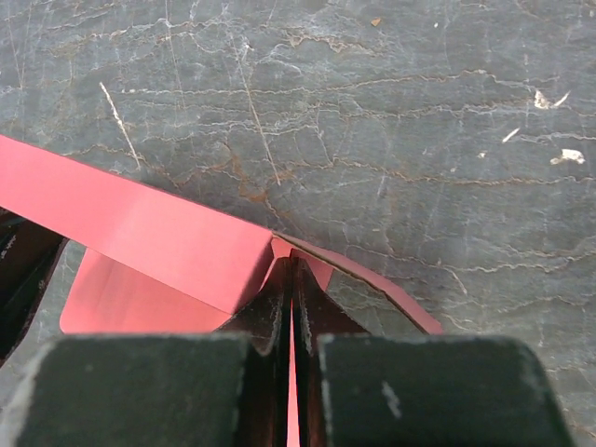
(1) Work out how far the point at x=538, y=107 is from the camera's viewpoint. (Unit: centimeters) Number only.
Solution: 14.6
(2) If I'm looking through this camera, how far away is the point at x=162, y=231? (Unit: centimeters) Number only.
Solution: 10.2
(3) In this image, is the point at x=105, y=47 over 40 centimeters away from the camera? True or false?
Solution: False.
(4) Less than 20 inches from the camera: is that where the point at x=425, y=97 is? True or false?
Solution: True.
